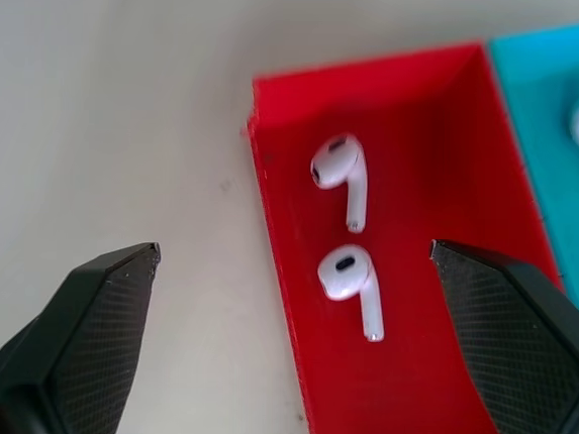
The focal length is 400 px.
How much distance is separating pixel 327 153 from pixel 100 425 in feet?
0.356

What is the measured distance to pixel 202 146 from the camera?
0.502 ft

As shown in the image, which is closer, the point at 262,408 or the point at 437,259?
the point at 437,259

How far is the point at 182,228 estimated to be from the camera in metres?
0.144

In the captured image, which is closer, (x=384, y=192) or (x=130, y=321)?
(x=130, y=321)

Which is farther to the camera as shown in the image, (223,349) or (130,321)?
(223,349)

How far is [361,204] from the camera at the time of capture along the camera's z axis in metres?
0.146

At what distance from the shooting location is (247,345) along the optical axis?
0.138m

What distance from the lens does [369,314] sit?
13.8 centimetres

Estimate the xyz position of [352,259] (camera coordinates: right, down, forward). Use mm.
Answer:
(22, 15, 139)

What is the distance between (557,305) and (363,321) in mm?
78

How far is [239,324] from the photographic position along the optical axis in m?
0.139

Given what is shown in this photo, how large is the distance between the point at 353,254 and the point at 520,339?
0.073 meters

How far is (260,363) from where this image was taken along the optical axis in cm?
13.8

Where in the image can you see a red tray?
(414, 386)

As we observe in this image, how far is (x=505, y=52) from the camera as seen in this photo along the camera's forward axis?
0.476 feet

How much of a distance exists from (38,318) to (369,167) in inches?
4.83

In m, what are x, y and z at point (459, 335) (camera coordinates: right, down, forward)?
(0.038, 0.027, 0.090)
